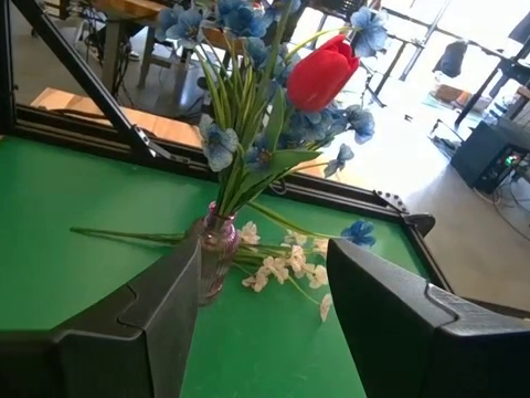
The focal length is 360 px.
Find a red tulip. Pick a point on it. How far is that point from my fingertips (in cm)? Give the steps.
Where the fingertips would meet: pixel (273, 256), depth ≈ 10.9 cm
Red tulip: pixel (324, 70), depth ≈ 20.8 cm
Ahead = object depth - fingertip depth = 20.8 - 10.9 = 9.9 cm
Right of the fingertips ≈ 3.9 cm
Down from the fingertips ≈ -9.1 cm
Total distance = sqrt(ahead^2 + right^2 + down^2) = sqrt(9.9^2 + 3.9^2 + (-9.1)^2) = 14.0 cm
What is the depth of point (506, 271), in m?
2.292
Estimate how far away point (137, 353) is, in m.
0.054
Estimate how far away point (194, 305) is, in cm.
9.5
